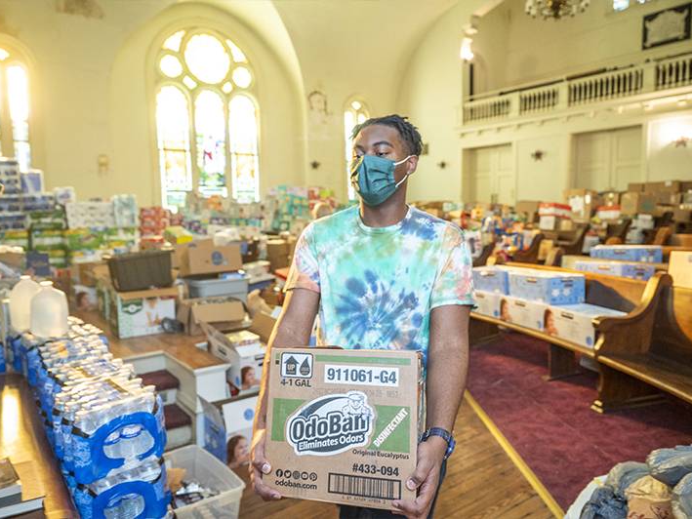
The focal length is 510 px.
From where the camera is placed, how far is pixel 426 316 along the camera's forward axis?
4.03ft

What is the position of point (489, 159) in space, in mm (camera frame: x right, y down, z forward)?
(4366, -3049, 15535)

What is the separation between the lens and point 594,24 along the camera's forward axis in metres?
14.1

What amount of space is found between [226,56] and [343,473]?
14408 millimetres

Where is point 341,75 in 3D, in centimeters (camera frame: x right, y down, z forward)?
(-15, -550, 1513)

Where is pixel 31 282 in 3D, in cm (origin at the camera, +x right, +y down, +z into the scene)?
(-160, 12, 253)

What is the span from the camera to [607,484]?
6.52ft

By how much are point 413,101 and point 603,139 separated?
6.24m

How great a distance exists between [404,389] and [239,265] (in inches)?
131

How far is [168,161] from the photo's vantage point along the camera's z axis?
1287cm

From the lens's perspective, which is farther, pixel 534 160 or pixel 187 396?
pixel 534 160

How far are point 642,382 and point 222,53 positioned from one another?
1319 cm

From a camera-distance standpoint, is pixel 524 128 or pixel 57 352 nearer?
pixel 57 352

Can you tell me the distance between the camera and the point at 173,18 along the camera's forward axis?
12.5 meters

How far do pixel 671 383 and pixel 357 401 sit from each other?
8.30ft

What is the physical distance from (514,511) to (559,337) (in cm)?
184

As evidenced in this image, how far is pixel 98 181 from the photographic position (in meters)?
11.1

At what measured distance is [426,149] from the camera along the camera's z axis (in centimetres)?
1676

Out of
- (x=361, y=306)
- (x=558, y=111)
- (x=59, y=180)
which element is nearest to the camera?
(x=361, y=306)

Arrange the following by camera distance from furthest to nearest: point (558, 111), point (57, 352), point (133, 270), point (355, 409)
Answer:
1. point (558, 111)
2. point (133, 270)
3. point (57, 352)
4. point (355, 409)

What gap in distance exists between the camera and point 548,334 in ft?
12.9

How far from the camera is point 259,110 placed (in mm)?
14268

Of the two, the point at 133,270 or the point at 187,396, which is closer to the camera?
the point at 187,396
